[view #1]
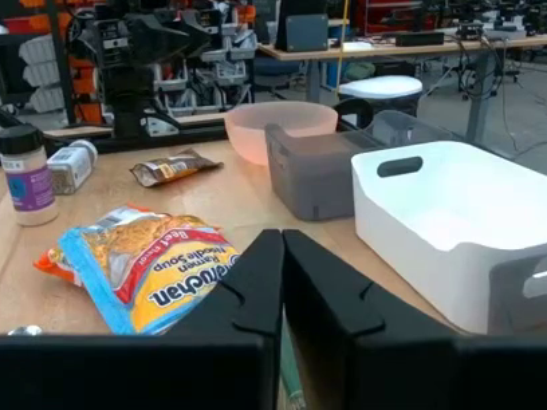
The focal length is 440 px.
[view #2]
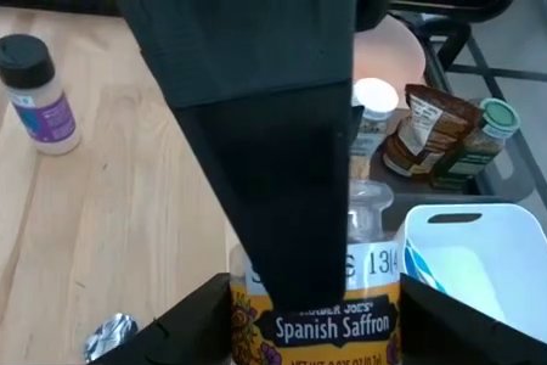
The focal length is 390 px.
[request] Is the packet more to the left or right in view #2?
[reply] right
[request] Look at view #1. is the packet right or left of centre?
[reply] left
